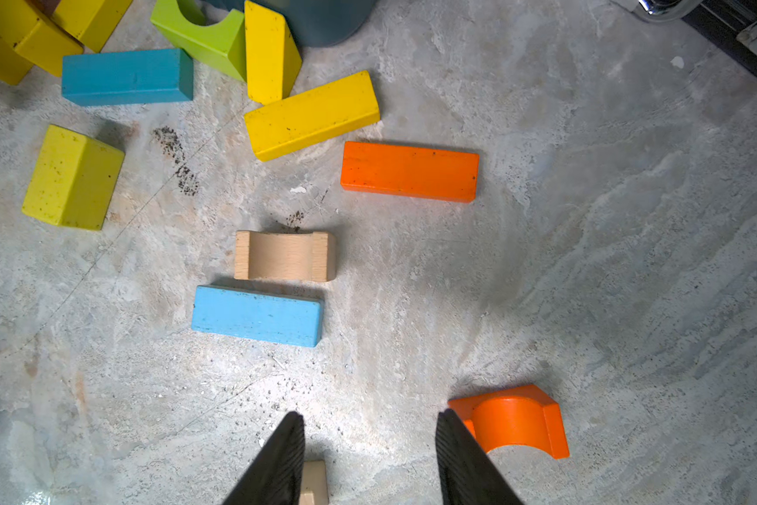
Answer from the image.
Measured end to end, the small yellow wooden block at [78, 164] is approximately 0.06 m.
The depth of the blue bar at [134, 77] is 0.21 m.
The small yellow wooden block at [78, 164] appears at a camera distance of 0.19 m.
